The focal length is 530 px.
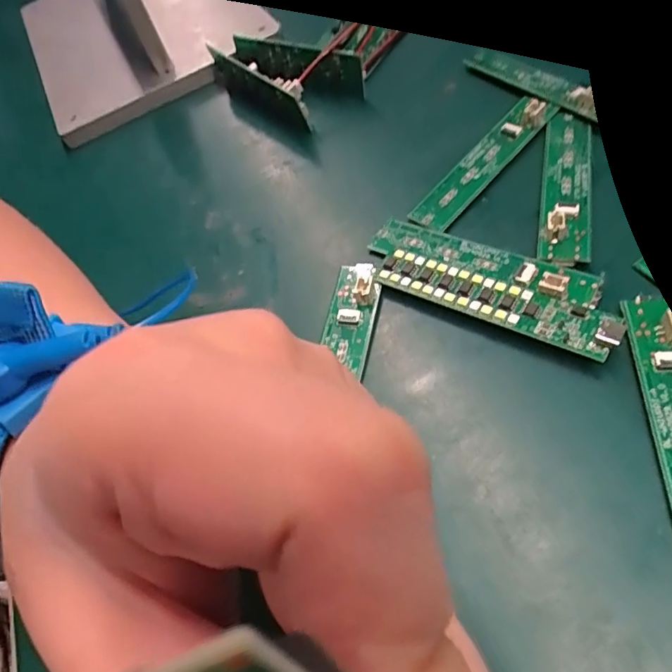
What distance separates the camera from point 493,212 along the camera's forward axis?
0.696ft

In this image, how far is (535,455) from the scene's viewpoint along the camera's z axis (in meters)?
0.157

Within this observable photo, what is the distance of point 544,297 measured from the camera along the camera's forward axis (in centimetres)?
17.5

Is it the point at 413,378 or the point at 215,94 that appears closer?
the point at 413,378

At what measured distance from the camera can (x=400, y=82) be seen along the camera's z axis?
0.275 meters

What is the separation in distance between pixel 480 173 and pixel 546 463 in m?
0.122

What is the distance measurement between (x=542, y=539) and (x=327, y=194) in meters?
0.163

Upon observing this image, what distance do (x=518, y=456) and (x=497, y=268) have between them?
0.069 meters

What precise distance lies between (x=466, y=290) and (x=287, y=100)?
0.460 feet

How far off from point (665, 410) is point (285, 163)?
0.618 feet

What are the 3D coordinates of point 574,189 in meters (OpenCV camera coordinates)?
(0.091, -0.056, 0.203)

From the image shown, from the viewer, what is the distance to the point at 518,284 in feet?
0.602

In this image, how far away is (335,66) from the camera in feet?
0.863

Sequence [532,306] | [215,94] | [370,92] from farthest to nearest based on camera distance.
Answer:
[215,94], [370,92], [532,306]

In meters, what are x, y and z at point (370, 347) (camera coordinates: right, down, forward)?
(0.012, 0.004, 0.186)

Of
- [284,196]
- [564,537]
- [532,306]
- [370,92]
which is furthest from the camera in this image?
[370,92]

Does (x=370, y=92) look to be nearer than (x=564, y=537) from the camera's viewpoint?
No

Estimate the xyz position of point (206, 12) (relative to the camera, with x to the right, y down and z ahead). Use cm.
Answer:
(-7.6, -19.0, 31.3)

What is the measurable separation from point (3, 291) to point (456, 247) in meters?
0.146

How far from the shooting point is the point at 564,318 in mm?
170

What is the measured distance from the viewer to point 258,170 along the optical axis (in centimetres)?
25.4

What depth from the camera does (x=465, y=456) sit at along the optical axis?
0.521ft

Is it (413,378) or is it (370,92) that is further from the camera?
(370,92)
